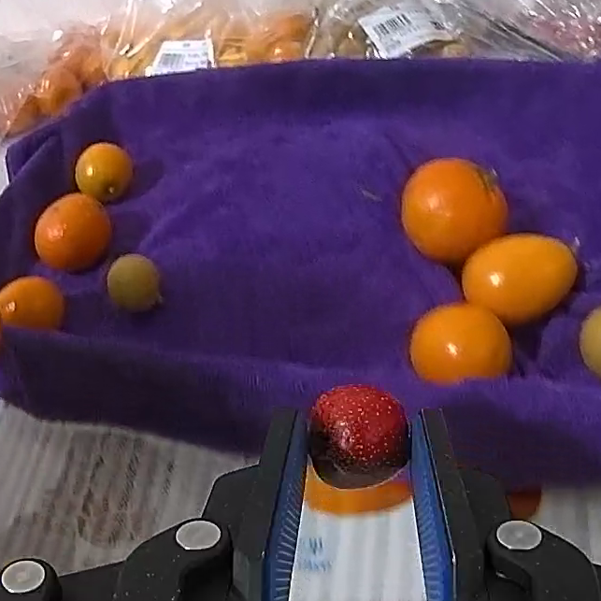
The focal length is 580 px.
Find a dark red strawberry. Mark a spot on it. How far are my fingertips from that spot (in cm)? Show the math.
Where the fingertips would meet: pixel (362, 438), depth ≈ 12.9 cm
Dark red strawberry: pixel (359, 425), depth ≈ 11.6 cm
Forward = object depth - fingertip depth = 11.6 - 12.9 = -1.3 cm
Right of the fingertips ≈ -0.1 cm
Down from the fingertips ≈ -0.7 cm
Straight-line distance = sqrt(forward^2 + right^2 + down^2) = sqrt((-1.3)^2 + (-0.1)^2 + (-0.7)^2) = 1.5 cm
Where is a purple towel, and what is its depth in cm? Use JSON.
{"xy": [261, 202], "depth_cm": 28.2}
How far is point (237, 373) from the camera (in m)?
0.174
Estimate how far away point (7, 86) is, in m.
0.369
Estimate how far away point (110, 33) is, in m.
0.408
